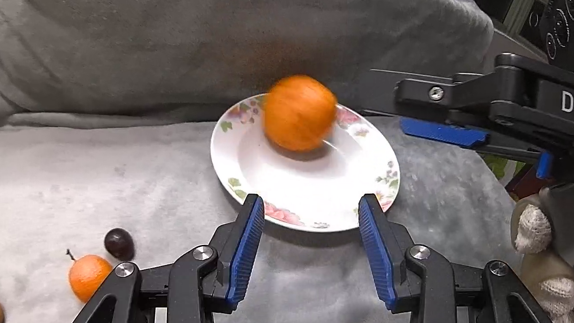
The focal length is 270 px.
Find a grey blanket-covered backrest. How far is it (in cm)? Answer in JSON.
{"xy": [140, 17], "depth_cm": 18.1}
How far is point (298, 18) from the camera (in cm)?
24.4
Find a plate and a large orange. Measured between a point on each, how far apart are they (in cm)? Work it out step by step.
Plate: pixel (315, 191), depth ≈ 25.0 cm
Large orange: pixel (300, 107), depth ≈ 24.8 cm
Offset across the image ≈ 7.9 cm
Depth offset = 25.0 - 24.8 = 0.2 cm
Straight-line distance = √(offset across the image² + depth offset²) = √(7.9² + 0.2²) = 7.9 cm
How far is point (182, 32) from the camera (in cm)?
20.5
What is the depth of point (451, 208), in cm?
27.5
